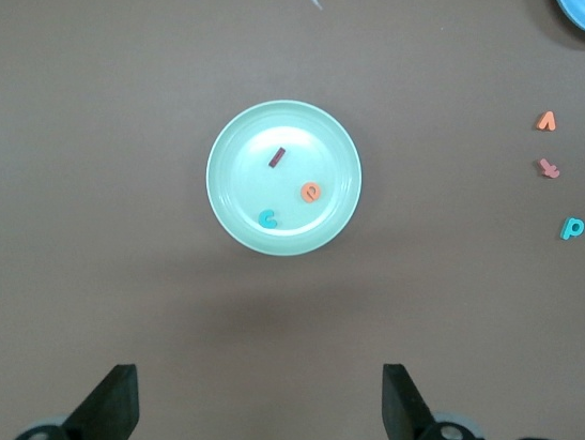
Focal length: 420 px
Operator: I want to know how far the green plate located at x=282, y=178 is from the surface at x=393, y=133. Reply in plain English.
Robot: Looks like 15.8 centimeters.
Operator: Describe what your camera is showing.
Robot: A mint-green plate holding three small colorful letter-shaped pieces sits on a plain grey-brown surface, with three more pieces to the right, part of a blue object in the top right corner, and two dark gripper fingers at the bottom.
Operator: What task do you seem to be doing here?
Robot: Sorting toy letters, possibly onto a plate.
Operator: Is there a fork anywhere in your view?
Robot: No, there is no fork in view.
